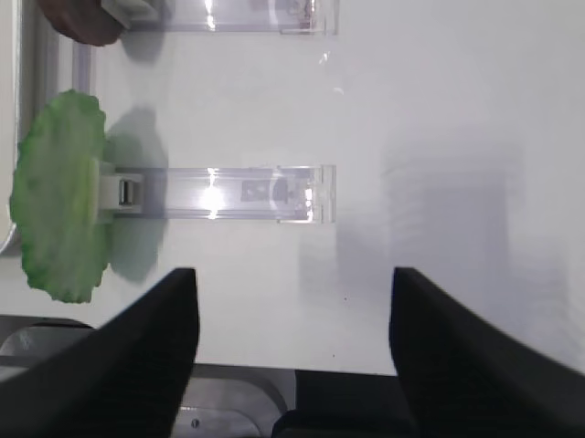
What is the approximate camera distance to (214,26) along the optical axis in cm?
30.1

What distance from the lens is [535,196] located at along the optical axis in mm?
287

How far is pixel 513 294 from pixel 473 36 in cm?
16.7

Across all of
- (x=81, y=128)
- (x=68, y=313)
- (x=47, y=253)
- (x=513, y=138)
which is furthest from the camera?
(x=68, y=313)

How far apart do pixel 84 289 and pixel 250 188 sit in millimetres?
116

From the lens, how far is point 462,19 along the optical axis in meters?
0.289

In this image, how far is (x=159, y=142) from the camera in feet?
0.997

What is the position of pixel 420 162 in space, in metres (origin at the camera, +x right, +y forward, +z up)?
(0.082, 0.292, 0.028)

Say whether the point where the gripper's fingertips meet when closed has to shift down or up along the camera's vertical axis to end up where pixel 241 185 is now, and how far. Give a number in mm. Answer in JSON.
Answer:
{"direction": "up", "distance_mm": 38}

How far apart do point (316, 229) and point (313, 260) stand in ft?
0.068

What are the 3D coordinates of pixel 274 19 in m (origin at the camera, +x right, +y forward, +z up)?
(-0.014, 0.298, 0.123)

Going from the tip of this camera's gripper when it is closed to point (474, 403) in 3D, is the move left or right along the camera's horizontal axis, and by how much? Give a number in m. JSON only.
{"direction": "right", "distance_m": 0.029}

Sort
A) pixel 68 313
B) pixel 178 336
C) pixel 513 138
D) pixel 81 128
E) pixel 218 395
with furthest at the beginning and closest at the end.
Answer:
pixel 218 395 > pixel 68 313 > pixel 513 138 > pixel 81 128 > pixel 178 336

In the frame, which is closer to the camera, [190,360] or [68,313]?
[190,360]

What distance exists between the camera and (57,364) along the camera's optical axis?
0.073 metres

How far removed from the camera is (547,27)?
0.286m

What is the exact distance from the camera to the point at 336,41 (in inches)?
11.62

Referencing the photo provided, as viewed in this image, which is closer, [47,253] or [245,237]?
[47,253]

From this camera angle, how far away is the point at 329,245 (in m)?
0.296

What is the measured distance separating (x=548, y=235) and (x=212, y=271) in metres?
0.219

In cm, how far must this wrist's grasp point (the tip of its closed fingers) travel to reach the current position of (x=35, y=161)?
15.5

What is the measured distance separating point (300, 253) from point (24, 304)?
0.196m

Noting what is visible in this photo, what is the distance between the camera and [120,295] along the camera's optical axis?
0.306 m

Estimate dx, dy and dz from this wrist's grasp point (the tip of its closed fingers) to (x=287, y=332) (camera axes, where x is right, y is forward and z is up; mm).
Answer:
(-5, 176, -60)

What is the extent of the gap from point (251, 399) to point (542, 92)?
436 mm

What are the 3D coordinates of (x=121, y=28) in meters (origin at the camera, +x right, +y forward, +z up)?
(-0.111, 0.287, 0.113)
